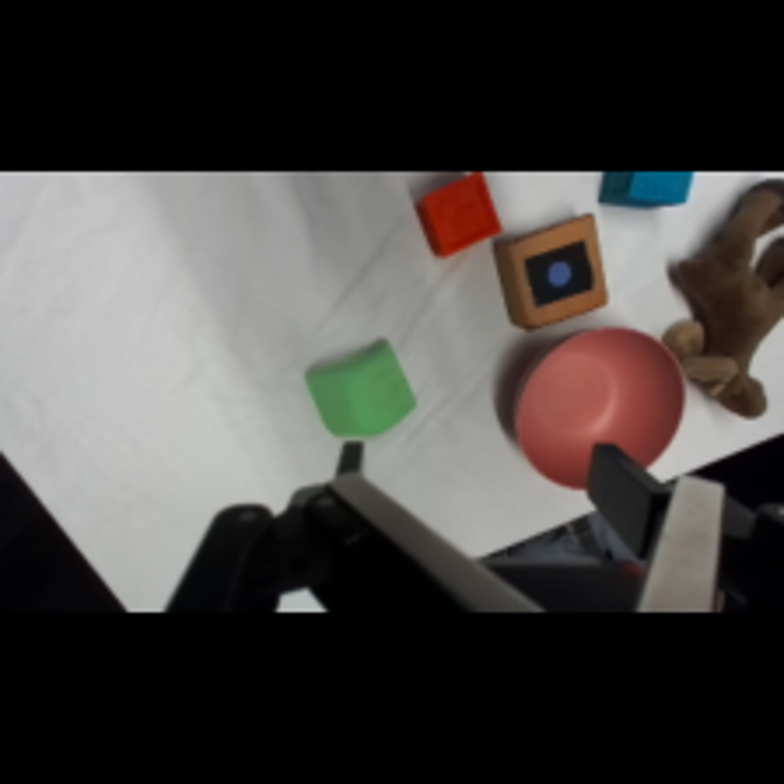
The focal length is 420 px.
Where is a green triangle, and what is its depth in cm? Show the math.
Position in the image: (362, 390)
Opposite edges: (319, 413), (404, 371)
Span in the image = √((404 − 319)² + (413 − 371)²) = 95 px
True span ≈ 10.1 cm
Depth = focal length × true span ÷ span in the image = 420 × 10.1 ÷ 95 = 44.7 cm
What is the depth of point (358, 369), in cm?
42.0
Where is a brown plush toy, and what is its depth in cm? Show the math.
Position in the image: (733, 299)
Opposite edges: (715, 400), (735, 202)
Span in the image = √((735 − 715)² + (400 − 202)²) = 199 px
True span ≈ 20.9 cm
Depth = focal length × true span ÷ span in the image = 420 × 20.9 ÷ 199 = 44.1 cm
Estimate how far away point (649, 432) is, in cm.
46.9
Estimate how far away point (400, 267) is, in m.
0.432
